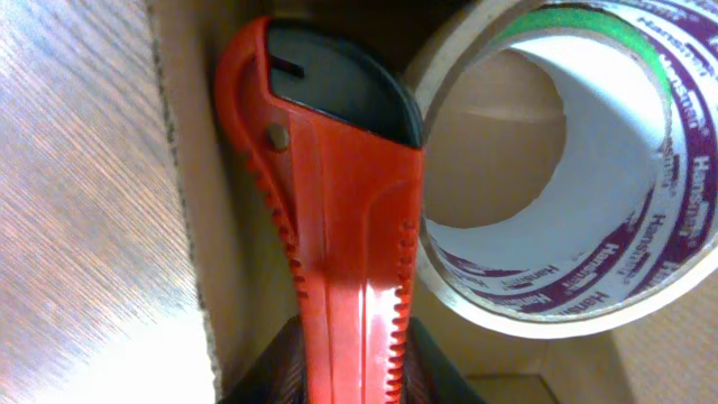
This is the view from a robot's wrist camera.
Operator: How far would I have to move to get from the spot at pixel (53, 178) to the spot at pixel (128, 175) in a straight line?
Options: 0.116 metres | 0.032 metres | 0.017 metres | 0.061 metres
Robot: 0.032 metres
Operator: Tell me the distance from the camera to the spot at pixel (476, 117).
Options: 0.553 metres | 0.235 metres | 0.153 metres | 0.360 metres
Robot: 0.153 metres
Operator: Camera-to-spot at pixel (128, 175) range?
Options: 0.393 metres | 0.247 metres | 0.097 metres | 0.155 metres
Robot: 0.155 metres
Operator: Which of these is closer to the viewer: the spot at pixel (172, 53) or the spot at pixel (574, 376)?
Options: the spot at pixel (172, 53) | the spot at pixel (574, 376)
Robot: the spot at pixel (172, 53)
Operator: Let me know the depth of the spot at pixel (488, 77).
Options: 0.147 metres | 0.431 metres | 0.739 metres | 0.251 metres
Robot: 0.147 metres
